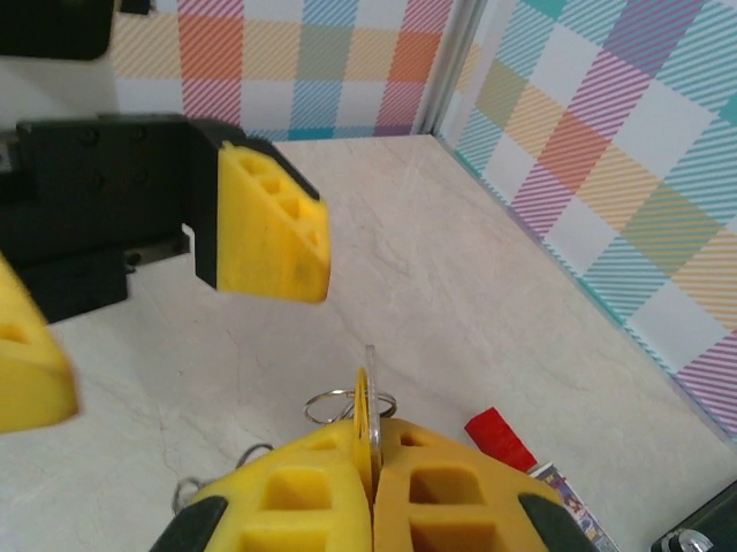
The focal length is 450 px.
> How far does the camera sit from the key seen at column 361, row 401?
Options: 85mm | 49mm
85mm
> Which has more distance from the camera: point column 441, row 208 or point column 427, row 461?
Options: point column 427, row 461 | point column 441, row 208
point column 441, row 208
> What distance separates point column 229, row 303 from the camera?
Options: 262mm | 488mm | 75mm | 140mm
488mm
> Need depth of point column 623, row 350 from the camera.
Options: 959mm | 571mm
571mm
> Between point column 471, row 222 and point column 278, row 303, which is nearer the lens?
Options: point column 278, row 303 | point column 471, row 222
point column 278, row 303
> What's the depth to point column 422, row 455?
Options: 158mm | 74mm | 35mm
74mm
